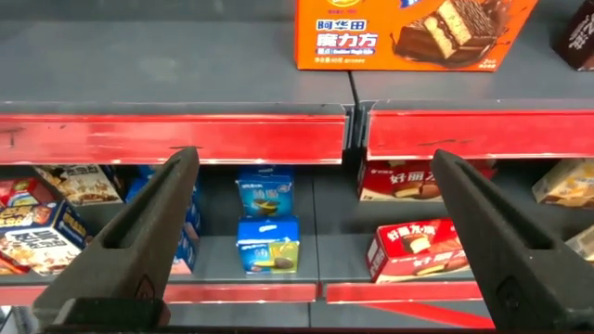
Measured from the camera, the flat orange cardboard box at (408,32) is 24.2 centimeters away.
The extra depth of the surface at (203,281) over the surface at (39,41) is 26.1 centimeters.
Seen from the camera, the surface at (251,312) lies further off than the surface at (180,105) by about 45.6 centimeters.
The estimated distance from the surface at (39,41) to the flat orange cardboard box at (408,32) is 35.4 centimeters.
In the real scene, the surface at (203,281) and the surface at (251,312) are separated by 18.9 centimeters, point to point.
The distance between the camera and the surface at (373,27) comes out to 23.8 centimeters.
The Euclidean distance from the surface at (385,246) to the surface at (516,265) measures 44.7 centimeters.
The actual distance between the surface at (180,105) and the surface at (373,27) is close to 16.3 centimeters.
